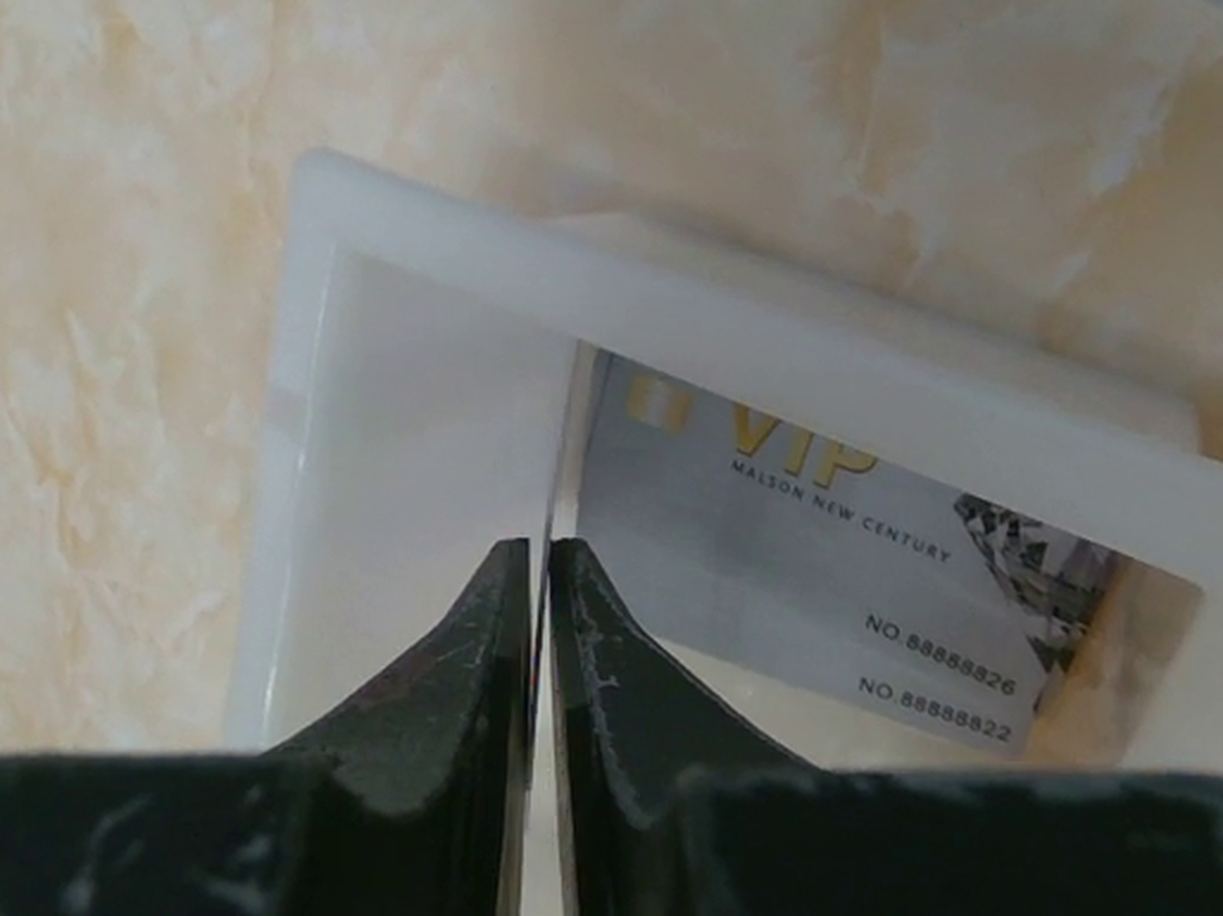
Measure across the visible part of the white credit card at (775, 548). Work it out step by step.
Real size ~ 8.8 cm
Endpoints: (584, 475), (1070, 662)
Size in pixels = sqrt((1070 - 584)**2 + (662 - 475)**2) = 521 px
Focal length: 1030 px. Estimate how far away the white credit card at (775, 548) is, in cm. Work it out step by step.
Distance from the camera = focal length * real size / size in pixels = 1030 * 8.8 / 521 = 17.4 cm
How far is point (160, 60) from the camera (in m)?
0.25
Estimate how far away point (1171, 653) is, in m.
0.10
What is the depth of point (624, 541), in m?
0.20
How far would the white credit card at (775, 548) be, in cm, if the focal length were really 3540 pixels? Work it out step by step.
Distance from the camera = focal length * real size / size in pixels = 3540 * 8.8 / 521 = 59.8 cm
